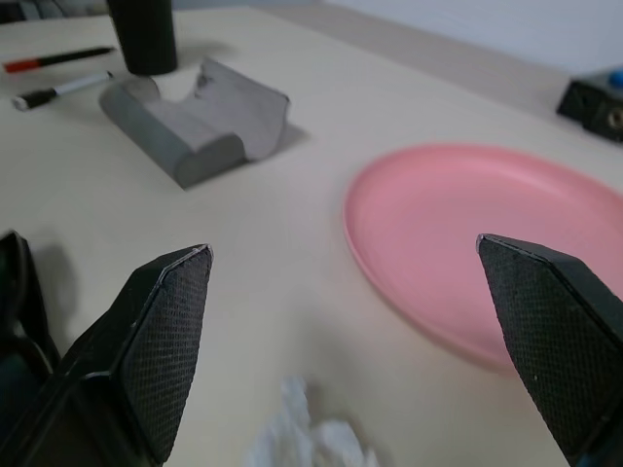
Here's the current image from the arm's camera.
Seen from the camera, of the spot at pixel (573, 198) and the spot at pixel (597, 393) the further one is the spot at pixel (573, 198).
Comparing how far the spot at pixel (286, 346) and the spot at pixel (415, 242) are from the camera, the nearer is the spot at pixel (286, 346).
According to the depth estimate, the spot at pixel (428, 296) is 0.211 m from the camera.
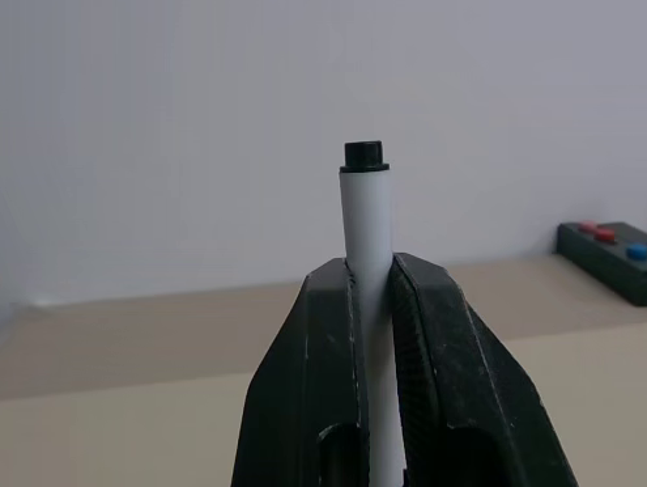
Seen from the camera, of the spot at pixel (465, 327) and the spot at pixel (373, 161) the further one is the spot at pixel (373, 161).
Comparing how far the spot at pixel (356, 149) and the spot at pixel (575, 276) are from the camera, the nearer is the spot at pixel (356, 149).
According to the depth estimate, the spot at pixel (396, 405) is 0.095 m from the camera.
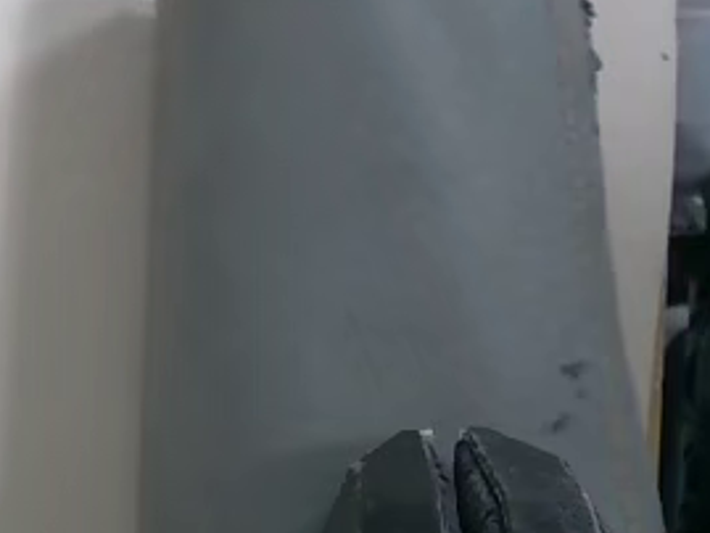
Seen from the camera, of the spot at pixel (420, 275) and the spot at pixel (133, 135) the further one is the spot at pixel (133, 135).
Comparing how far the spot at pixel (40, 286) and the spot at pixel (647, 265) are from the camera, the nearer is the spot at pixel (40, 286).
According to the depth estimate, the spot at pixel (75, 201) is 0.135 m from the camera.
